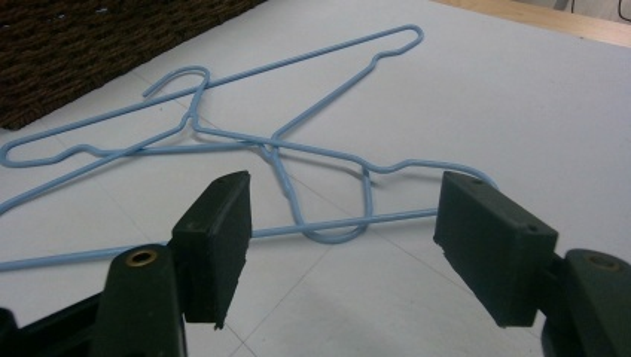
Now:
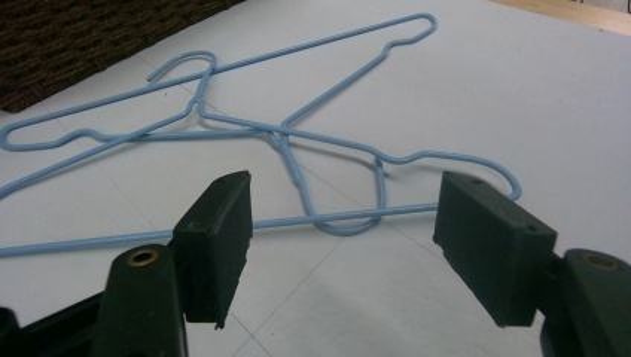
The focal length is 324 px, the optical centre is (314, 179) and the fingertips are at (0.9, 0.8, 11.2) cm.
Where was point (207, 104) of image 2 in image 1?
[201, 118]
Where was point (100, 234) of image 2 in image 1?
[97, 247]
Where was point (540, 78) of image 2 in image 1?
[523, 85]
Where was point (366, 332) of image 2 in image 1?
[353, 336]
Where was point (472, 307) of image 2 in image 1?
[455, 310]
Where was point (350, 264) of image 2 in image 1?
[338, 271]
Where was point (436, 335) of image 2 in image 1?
[420, 338]
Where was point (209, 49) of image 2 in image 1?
[202, 64]
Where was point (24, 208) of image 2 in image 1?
[24, 223]
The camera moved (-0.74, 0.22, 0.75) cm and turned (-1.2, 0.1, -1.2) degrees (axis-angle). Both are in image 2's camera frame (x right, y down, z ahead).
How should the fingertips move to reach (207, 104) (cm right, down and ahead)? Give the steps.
Same point in image 1: (201, 118)
Lens distortion: small
With the camera's turn undone = (201, 118) rotated by (1.2, -0.1, 1.2) degrees = (201, 109)
Parallax in x = 201 - 207 = -6 px, too small to triangulate
Depth by eye ≈ 26.5 cm
Right of the camera = (x - centre x) × depth / focal length = (207 - 314) × 26.5 / 324 = -8.8 cm
Down from the camera = (y - centre y) × depth / focal length = (104 - 179) × 26.5 / 324 = -6.1 cm
Offset = (right, down, depth) - fingertips = (-8.8, -6.1, 26.5) - (0.9, 0.8, 11.2) = (-9.7, -6.9, 15.3) cm
Would closing now pinch that exact spot? no
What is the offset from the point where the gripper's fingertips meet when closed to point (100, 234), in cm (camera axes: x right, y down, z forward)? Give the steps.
Same point in image 1: (97, 247)
Lens distortion: small
With the camera's turn undone = (97, 247) rotated by (1.2, -0.1, 1.2) degrees = (96, 235)
Parallax in x = 96 - 100 = -4 px, too small to triangulate
Depth by eye ≈ 19.3 cm
Right of the camera ≈ -12.9 cm
Down from the camera ≈ 3.3 cm
Offset = (right, down, depth) - fingertips = (-12.9, 3.3, 19.3) - (0.9, 0.8, 11.2) = (-13.8, 2.5, 8.1) cm
Would closing now pinch that exact spot? no
